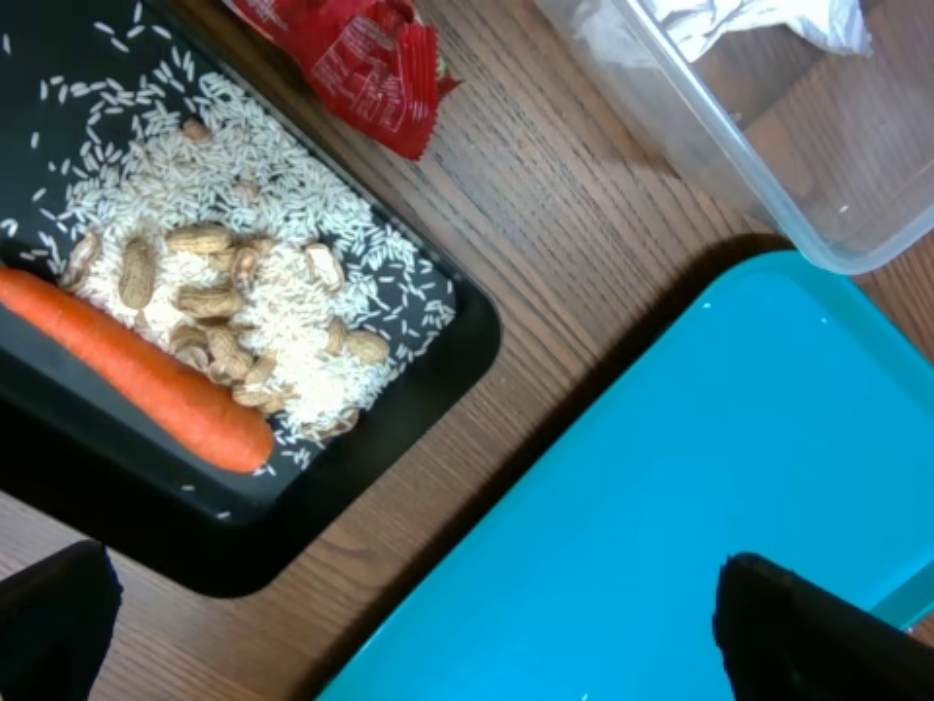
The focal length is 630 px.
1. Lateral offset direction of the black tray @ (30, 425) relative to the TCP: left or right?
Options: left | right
left
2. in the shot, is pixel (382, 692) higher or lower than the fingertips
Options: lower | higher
lower
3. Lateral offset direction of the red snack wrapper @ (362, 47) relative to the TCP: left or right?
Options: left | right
left
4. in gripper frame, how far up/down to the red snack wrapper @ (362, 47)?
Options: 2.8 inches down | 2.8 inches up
2.8 inches up
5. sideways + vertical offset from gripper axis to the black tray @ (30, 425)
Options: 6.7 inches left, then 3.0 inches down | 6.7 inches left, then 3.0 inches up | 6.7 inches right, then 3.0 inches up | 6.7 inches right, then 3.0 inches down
6.7 inches left, then 3.0 inches down
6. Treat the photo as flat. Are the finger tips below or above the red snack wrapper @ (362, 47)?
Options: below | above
below
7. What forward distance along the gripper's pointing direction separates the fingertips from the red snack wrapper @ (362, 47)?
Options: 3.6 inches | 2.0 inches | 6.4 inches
6.4 inches
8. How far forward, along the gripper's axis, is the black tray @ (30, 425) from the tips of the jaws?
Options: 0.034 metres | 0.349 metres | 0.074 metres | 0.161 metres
0.161 metres
